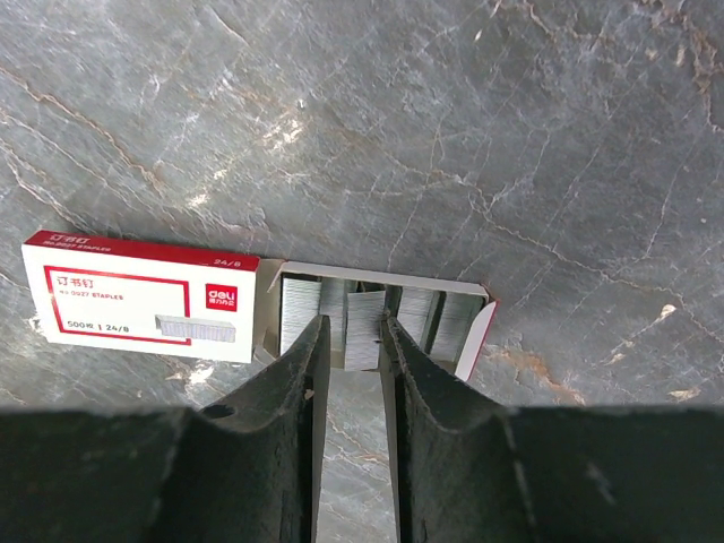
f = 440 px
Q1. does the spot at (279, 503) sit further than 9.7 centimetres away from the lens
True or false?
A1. False

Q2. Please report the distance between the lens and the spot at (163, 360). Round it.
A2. Roughly 18 centimetres

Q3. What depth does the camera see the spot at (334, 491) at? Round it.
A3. Roughly 22 centimetres

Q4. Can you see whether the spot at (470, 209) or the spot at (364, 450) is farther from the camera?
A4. The spot at (364, 450)

